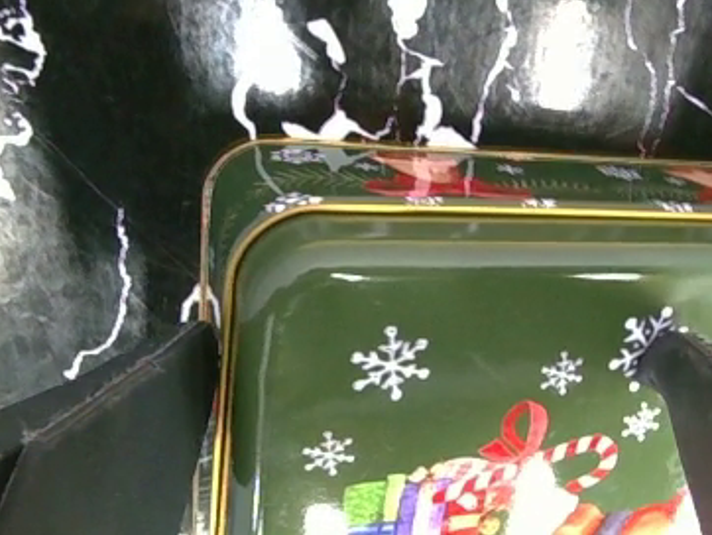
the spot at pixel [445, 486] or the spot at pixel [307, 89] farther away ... The spot at pixel [307, 89]
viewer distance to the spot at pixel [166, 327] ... 18.6 cm
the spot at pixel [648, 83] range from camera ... 19.3 cm
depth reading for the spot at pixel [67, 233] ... 17.1 cm
